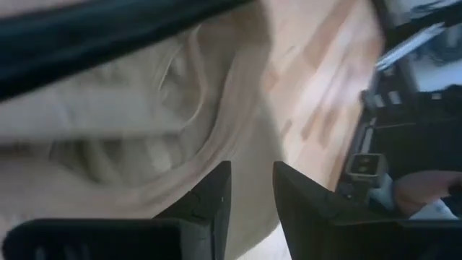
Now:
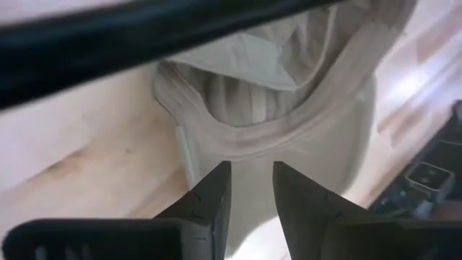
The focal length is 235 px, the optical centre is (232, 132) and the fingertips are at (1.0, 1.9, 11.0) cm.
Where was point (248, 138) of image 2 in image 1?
[156, 194]
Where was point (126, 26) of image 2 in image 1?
out of view
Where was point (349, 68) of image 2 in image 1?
[239, 91]
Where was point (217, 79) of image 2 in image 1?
[91, 146]
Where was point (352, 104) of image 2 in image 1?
[253, 122]
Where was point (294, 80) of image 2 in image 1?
[183, 117]
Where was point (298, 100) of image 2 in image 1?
[203, 134]
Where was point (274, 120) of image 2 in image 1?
[184, 164]
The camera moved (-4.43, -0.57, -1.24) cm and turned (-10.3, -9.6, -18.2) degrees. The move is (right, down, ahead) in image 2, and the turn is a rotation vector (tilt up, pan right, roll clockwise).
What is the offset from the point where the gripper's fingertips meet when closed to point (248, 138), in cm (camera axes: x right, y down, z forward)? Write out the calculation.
Match in image 1: (156, 194)
Lens distortion: small
Without the rotation = (156, 194) rotated by (10.3, 9.6, 18.2) degrees = (190, 130)
Parallax in x = 190 − 248 = -58 px
Pixels from centre = 190 − 232 = -42 px
Depth = (focal length × move right − pixels from centre × move ahead) ÷ parallax = (235 × (-4.43) − (-42) × (-1.24)) ÷ (-58) = (-1041.05 − 52.08) ÷ (-58) = -1093.13 ÷ (-58) = 18.8 cm
Right of the camera = (x − centre x) × depth ÷ focal length = (248 − 232) × 18.8 ÷ 235 = 1.3 cm
Down from the camera = (y − centre y) × depth ÷ focal length = (138 − 132) × 18.8 ÷ 235 = 0.5 cm
Offset = (right, down, depth) − fingertips = (1.3, 0.5, 18.8) − (1.0, 1.9, 11.0) = (0.3, -1.4, 7.8) cm
Would the fingertips close on that exact spot? no
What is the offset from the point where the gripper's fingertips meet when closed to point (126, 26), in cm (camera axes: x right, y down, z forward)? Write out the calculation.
Match in image 1: out of view, so can't triangulate
Depth ≈ 10.9 cm
Right of the camera = (x − centre x) × depth ÷ focal length = (126 − 232) × 10.9 ÷ 235 = -4.9 cm
Down from the camera = (y − centre y) × depth ÷ focal length = (26 − 132) × 10.9 ÷ 235 = -4.9 cm
Offset = (right, down, depth) − fingertips = (-4.9, -4.9, 10.9) − (1.0, 1.9, 11.0) = (-5.9, -6.8, -0.1) cm
Would the fingertips close on that exact spot? no
